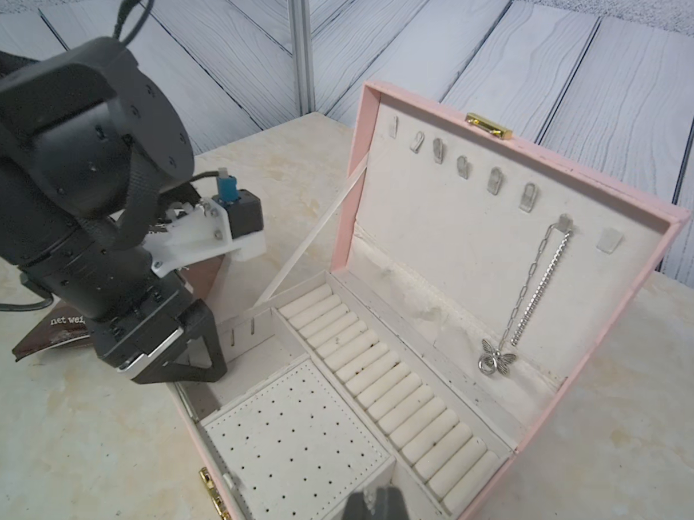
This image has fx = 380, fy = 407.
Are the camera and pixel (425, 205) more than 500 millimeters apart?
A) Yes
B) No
B
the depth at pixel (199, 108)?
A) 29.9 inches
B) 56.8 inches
A
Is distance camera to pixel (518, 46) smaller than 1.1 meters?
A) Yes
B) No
A
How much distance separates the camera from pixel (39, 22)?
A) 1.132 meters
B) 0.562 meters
B
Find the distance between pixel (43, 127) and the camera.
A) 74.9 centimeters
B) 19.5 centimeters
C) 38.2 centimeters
B
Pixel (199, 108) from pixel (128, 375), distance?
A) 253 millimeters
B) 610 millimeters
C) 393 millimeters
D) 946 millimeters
B
